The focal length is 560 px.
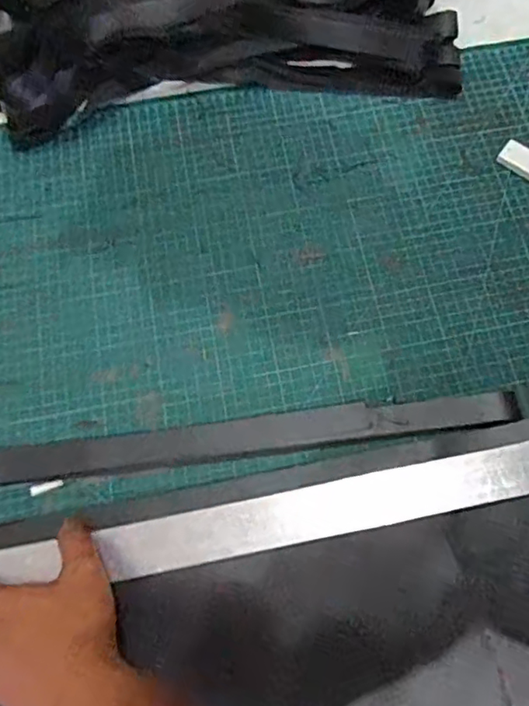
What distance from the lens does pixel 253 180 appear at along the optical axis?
53.7cm

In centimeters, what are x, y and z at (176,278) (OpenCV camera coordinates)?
(-8.0, -6.9, 51.0)

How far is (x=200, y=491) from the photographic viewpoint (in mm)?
455

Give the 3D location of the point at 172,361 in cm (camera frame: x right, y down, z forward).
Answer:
(-7.9, 0.6, 49.0)

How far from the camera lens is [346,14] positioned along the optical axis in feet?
1.80

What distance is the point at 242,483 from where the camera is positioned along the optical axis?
0.45 metres

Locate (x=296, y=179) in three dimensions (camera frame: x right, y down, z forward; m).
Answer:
(0.032, -0.172, 0.534)

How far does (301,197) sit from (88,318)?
0.23 meters

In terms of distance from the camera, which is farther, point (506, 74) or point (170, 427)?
point (506, 74)

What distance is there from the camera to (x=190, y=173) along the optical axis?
0.55m

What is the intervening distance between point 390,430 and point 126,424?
0.721ft

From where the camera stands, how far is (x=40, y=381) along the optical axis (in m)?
0.49

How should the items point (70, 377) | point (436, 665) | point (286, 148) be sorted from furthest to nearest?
1. point (286, 148)
2. point (70, 377)
3. point (436, 665)

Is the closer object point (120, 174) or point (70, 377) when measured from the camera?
point (70, 377)

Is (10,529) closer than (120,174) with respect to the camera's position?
Yes

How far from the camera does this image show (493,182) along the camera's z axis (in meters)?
0.52

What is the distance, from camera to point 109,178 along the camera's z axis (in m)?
0.55

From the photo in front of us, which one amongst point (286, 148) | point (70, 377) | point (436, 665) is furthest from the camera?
point (286, 148)

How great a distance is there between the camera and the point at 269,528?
0.44 m

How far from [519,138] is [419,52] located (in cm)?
13.8

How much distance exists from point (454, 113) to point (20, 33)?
456mm

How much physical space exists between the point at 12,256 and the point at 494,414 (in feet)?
1.49

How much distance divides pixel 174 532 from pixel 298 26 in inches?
19.73
